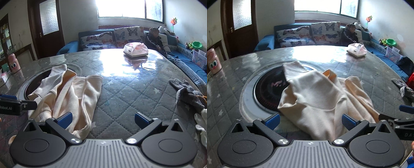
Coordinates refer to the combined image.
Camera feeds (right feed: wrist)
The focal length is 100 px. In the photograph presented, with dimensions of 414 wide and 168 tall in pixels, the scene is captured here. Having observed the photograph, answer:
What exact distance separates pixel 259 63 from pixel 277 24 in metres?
1.628

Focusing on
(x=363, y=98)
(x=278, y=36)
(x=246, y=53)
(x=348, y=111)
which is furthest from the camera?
(x=246, y=53)

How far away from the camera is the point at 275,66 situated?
1.203 ft

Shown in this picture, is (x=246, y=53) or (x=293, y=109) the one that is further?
(x=246, y=53)

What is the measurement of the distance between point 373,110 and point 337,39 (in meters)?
1.857

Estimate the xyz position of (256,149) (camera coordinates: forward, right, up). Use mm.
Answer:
(46, -35, -38)

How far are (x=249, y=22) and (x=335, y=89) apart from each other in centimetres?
239.7

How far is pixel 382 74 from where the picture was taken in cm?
36.6

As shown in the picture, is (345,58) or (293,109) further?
(345,58)

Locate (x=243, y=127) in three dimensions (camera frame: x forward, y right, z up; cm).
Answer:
(6.9, -6.3, -3.4)

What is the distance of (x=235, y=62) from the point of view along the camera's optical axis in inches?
16.49

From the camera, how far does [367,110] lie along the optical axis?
7.94 inches

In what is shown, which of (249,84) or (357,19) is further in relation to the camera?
(357,19)

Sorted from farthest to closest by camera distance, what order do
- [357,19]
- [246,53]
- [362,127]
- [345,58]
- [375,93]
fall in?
[357,19] → [246,53] → [345,58] → [375,93] → [362,127]

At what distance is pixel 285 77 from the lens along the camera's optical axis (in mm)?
314

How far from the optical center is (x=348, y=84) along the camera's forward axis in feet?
0.896

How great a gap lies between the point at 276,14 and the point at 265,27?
1.130 feet

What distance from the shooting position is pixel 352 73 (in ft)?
1.141

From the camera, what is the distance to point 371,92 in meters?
0.277

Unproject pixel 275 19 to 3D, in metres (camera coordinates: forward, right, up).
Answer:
(1.369, -0.673, 1.381)

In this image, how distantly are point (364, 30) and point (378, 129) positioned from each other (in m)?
2.776

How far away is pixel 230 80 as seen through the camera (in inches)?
11.67

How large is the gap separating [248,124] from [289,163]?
0.068 meters
